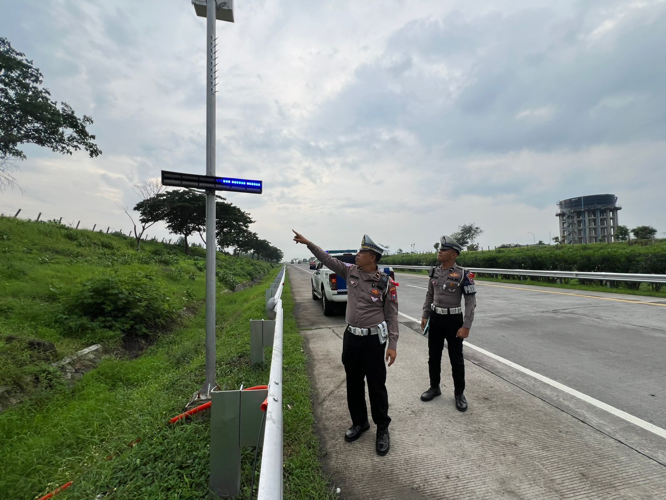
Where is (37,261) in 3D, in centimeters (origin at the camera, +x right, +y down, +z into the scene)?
(-903, 36, 1008)

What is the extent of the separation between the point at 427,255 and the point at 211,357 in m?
36.5

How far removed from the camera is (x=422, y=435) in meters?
3.06

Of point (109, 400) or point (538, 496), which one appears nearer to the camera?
point (538, 496)

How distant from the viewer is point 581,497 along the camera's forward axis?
221 centimetres

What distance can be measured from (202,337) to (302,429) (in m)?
5.47

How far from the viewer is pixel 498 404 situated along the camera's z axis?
3.56 m

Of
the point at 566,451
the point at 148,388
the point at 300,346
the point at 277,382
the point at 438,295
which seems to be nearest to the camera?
the point at 277,382

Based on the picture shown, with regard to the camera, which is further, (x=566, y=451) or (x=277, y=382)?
(x=566, y=451)

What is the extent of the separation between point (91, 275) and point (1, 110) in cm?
909

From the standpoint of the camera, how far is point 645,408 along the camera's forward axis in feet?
10.9

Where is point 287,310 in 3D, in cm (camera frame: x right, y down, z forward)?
(-145, 189, 1038)

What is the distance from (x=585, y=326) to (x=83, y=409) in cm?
868

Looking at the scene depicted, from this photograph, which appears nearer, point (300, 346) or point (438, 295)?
point (438, 295)

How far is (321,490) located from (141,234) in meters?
27.3

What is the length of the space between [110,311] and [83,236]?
14798 millimetres

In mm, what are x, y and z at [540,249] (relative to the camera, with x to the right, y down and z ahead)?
(12385, -37, 19703)

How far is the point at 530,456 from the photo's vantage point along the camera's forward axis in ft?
8.75

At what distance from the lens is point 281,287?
8.00m

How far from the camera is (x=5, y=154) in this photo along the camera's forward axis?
13.1 m

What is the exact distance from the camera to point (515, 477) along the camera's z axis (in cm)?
243

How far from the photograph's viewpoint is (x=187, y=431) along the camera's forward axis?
9.87 feet

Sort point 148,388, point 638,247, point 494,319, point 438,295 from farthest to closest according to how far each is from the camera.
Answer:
point 638,247 > point 494,319 > point 148,388 > point 438,295
